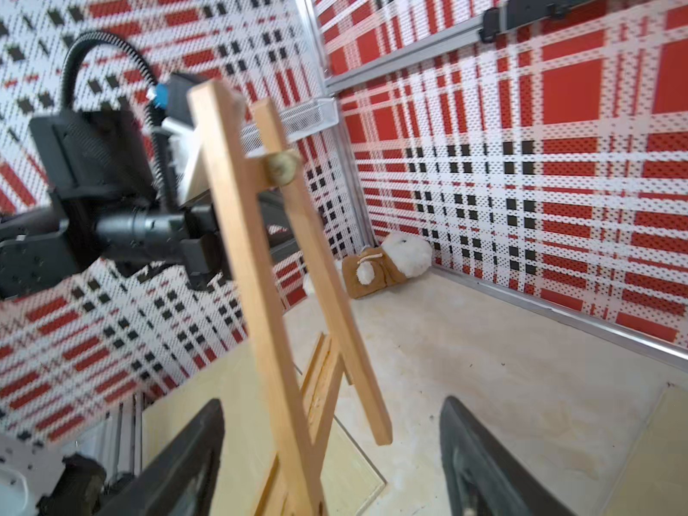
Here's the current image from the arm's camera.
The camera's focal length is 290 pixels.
distance from camera to pixel (129, 322) in centimeters? Reply in plain English.
Answer: Along the camera's viewing axis, pixel (129, 322) is 63.4 cm out.
What margin of depth does pixel (55, 146) have over the hinge knob @ (283, 167) in centimeters? Reply in plain English.
Answer: The distance from the camera to pixel (55, 146) exceeds that to the hinge knob @ (283, 167) by 3.3 cm.
Depth to pixel (588, 114), please. (Unit: centimeters) Reply in plain English.
Answer: The camera is separated from pixel (588, 114) by 40.9 cm.
Which is further into the scene, pixel (416, 249) or pixel (659, 53)? Reply in plain English.
Answer: For pixel (416, 249) versus pixel (659, 53), the deeper object is pixel (416, 249).
Estimate, in the real 3D scene, the distance from pixel (588, 114) to the hinge knob @ (283, 167). (Unit: centimeters) Reply in plain English.
Answer: A string stretched from pixel (588, 114) to the hinge knob @ (283, 167) would measure 45.6 cm.
How long would a straight line from pixel (416, 249) to pixel (540, 289) be in centimeters? Reply in plain English.
Answer: The vector from pixel (416, 249) to pixel (540, 289) has a length of 25.1 cm.
